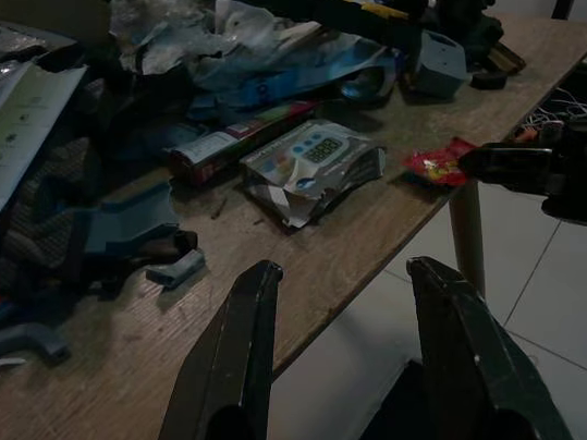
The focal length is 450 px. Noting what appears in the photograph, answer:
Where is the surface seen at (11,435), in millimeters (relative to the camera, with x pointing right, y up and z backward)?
(-123, -94, -204)

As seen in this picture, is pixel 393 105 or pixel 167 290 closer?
pixel 167 290

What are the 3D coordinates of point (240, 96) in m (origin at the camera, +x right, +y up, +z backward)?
(-0.047, 0.110, -0.401)

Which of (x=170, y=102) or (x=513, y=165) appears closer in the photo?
(x=513, y=165)

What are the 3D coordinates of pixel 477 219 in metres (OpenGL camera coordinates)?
(0.297, 0.002, -0.713)

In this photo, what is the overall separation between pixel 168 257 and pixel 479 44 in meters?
0.411

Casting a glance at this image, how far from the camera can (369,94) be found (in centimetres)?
42.3

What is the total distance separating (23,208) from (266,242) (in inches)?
5.44

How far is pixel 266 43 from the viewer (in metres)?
0.385

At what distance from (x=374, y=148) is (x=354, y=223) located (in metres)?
0.068

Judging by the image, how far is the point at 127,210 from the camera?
1.041 feet

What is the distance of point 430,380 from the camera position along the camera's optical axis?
0.300ft

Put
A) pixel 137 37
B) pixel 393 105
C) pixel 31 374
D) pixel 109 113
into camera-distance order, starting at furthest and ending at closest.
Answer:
pixel 393 105
pixel 137 37
pixel 109 113
pixel 31 374

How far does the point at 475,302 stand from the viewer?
0.084 m

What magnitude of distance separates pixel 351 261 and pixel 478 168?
0.112m

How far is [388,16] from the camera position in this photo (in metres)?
0.373

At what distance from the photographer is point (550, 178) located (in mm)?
267

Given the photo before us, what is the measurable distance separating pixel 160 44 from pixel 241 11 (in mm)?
84

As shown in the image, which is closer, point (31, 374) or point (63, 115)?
point (31, 374)

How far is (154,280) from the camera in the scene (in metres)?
0.262

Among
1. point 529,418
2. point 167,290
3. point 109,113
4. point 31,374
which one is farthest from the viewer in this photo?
point 109,113

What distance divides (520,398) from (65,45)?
37.0 centimetres

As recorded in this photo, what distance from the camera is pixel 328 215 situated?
0.312 meters
